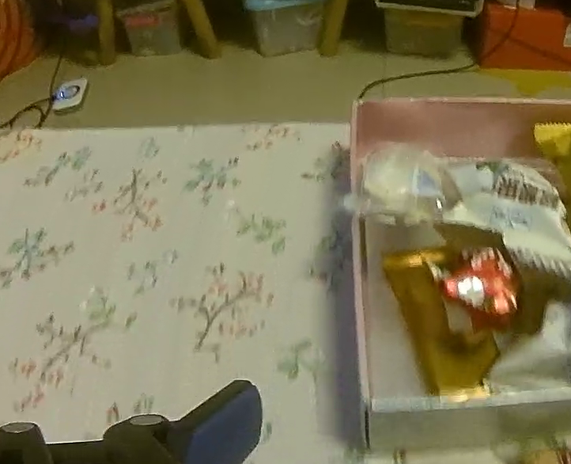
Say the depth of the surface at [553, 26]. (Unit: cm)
94.2 cm
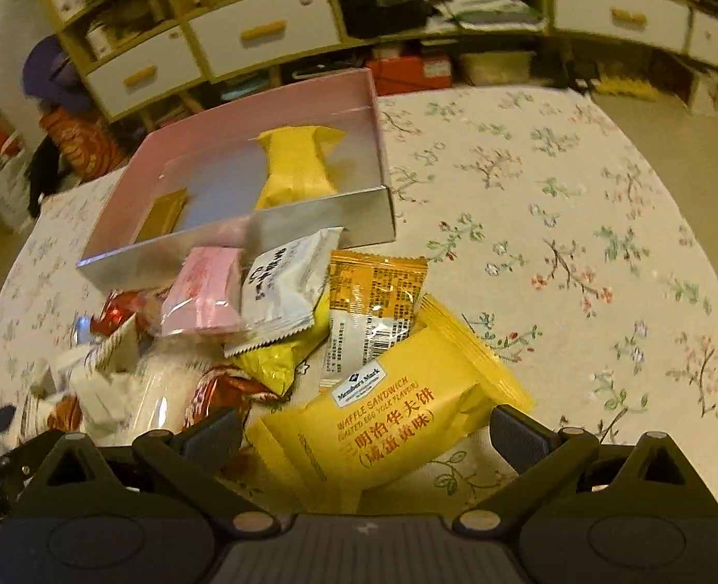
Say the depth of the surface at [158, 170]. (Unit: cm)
37.8 cm
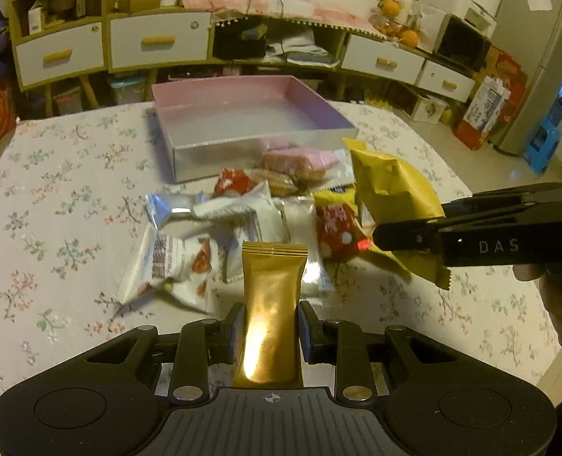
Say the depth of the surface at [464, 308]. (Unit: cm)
26.9 cm
